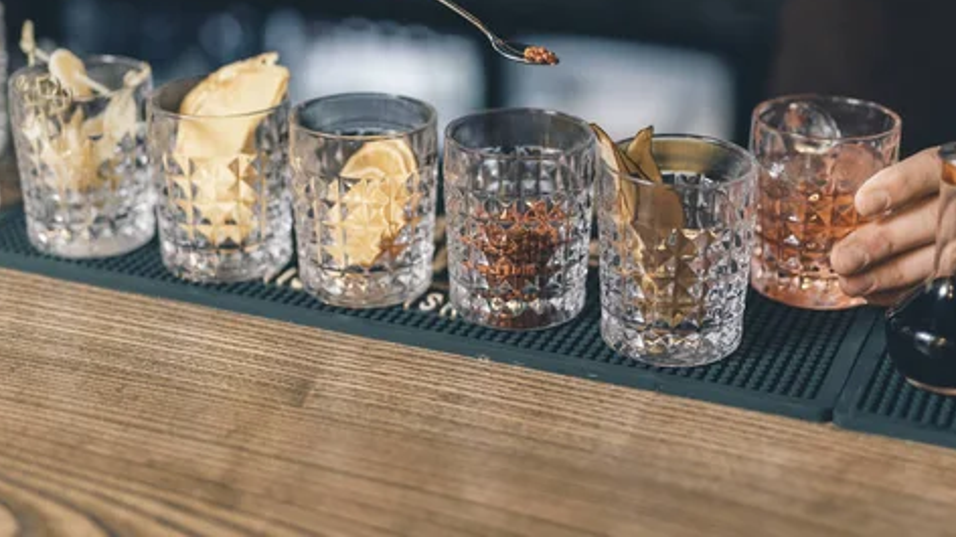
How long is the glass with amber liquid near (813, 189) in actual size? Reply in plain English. It measures roughly 11.1 cm.
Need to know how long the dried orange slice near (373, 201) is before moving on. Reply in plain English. Roughly 6.8 cm.
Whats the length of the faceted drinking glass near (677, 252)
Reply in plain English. Approximately 11.3 cm.
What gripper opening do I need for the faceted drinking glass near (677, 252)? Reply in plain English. Maybe 7.6 cm.
